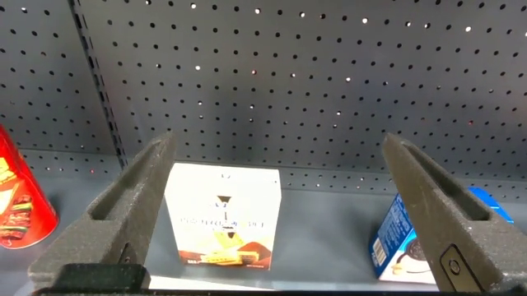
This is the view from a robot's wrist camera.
At which pixel can you see a blue box, and how far away, in mm? It may not be in the frame, in which case answer 'missing'. <403, 242>, 324 mm
